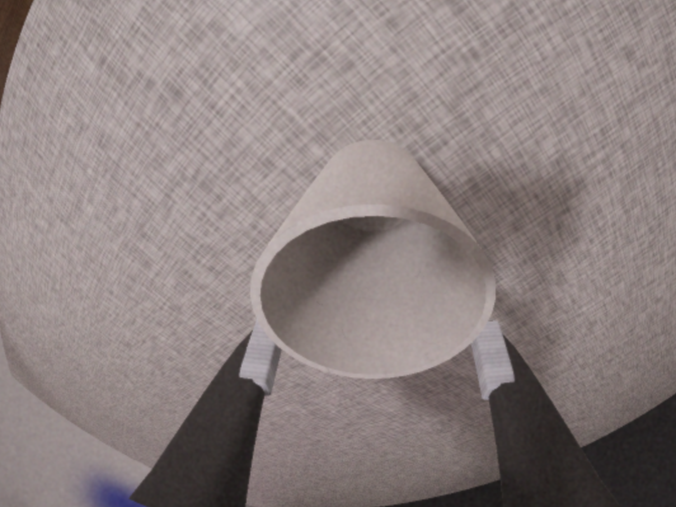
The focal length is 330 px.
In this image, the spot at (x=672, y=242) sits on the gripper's right.
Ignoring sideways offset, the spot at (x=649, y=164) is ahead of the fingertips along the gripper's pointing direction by 7.0 cm.
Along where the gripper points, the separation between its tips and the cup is 3.4 cm.
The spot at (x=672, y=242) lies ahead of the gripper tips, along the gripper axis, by 7.1 cm.
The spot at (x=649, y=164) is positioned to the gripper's right.
